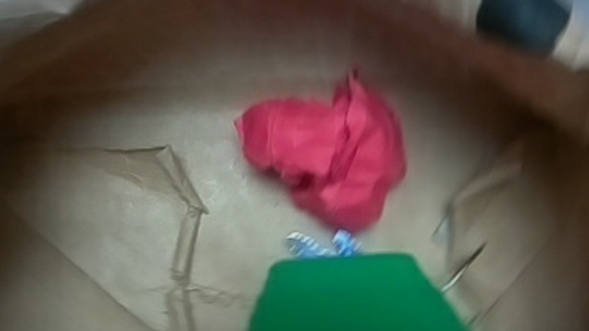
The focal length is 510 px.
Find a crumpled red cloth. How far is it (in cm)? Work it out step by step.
Location: (326, 152)
Edge pixels: (285, 99), (385, 203)
Size in pixels = sqrt((385 - 285)^2 + (203 - 99)^2) = 144 px
True size ≈ 4.6 cm
Distance = focal length * true size / size in pixels = 510 * 4.6 / 144 = 16.3 cm
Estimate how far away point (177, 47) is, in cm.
16.9
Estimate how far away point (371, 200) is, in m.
0.17
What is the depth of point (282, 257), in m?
0.18
